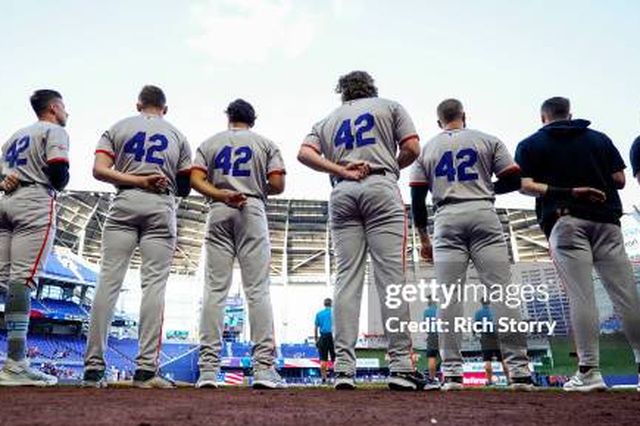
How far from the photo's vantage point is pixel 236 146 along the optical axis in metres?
3.22

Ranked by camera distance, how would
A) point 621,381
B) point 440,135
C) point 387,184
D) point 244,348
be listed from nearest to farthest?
point 387,184 < point 440,135 < point 621,381 < point 244,348

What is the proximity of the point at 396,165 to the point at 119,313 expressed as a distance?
29.1 meters

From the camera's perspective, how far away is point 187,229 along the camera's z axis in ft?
87.1

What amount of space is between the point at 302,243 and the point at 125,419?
27.0 metres

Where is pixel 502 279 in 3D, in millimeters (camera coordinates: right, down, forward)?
(1099, 404, 3026)

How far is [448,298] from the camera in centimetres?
309

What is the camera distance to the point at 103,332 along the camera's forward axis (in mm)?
2760

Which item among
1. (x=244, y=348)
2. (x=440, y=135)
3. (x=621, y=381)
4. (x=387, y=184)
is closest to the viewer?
(x=387, y=184)

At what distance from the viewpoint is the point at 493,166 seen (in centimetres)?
331

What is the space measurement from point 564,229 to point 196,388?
243 centimetres

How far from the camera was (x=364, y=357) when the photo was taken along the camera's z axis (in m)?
26.4

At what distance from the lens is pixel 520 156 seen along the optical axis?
11.2 feet

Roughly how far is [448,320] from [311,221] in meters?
24.1

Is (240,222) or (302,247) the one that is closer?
(240,222)

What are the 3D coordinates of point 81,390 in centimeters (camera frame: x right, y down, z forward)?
(-121, 90, 238)

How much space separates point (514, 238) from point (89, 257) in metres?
25.0

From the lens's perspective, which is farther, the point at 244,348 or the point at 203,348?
the point at 244,348

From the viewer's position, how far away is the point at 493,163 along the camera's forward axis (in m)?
3.31

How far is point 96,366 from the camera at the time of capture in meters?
2.67

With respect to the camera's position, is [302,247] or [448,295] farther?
[302,247]

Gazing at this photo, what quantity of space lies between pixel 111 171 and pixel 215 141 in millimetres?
710

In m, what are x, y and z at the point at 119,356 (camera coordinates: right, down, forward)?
(-9.69, 6.93, 22.91)
